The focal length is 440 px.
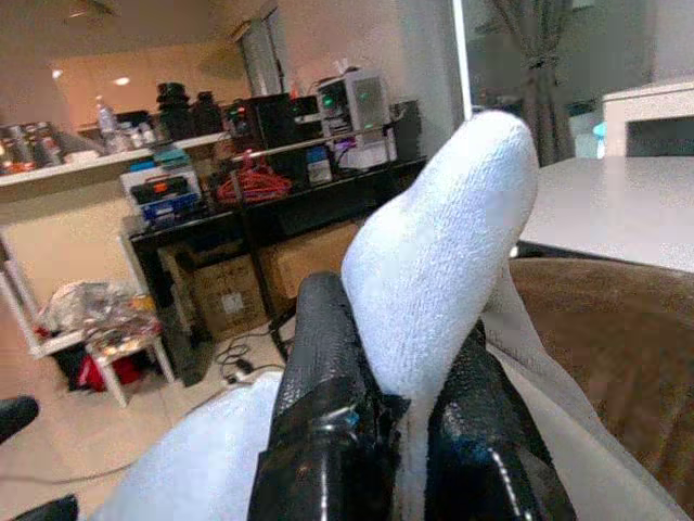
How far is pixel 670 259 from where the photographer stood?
1.893ft

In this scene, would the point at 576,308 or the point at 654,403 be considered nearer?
the point at 654,403

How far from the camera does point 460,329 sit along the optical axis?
62mm

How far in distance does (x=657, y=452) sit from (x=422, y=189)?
0.506 m

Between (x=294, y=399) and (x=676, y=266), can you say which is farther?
(x=676, y=266)

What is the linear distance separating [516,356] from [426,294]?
0.061 meters

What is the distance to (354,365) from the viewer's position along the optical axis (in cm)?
6.4

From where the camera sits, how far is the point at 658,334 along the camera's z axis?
1.518 ft

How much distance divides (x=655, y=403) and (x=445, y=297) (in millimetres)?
504

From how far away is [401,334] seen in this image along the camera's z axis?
0.061m

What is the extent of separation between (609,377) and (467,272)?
20.70 inches

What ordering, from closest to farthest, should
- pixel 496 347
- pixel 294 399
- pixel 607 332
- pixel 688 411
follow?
pixel 294 399 → pixel 496 347 → pixel 688 411 → pixel 607 332

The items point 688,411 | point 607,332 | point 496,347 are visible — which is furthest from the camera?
point 607,332

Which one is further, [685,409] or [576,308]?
[576,308]

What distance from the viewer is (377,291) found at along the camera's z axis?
66mm

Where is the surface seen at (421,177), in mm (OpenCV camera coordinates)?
(12, -13, 71)

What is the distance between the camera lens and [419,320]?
0.199 feet

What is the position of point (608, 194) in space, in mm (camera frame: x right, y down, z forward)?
(548, -129, 904)

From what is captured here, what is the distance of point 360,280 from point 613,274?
59.2 cm

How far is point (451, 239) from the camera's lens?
0.201 feet

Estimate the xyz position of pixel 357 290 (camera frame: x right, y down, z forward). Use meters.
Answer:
(0.002, 0.005, 0.071)

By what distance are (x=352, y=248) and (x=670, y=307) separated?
532 millimetres

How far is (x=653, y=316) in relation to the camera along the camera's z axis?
0.478 meters
